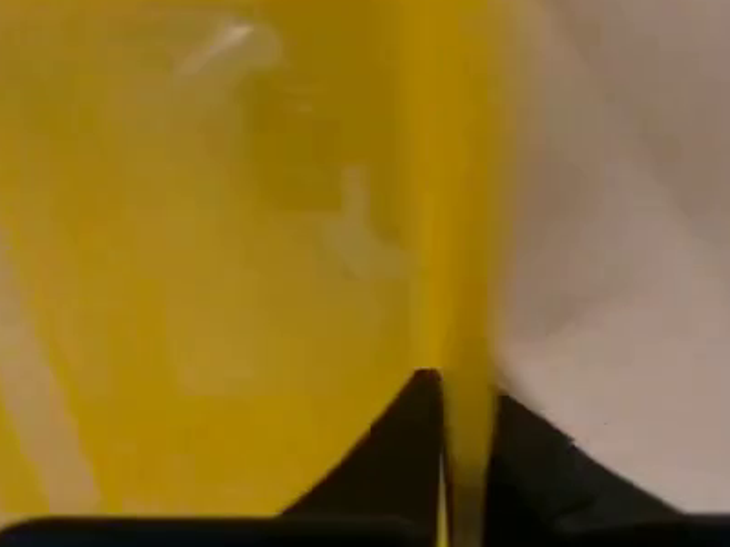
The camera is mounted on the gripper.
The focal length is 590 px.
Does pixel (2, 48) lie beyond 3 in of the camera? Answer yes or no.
Yes.
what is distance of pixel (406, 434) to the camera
3.0 in.
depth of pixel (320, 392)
5.3 in.
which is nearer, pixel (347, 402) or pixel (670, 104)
Pixel (670, 104).
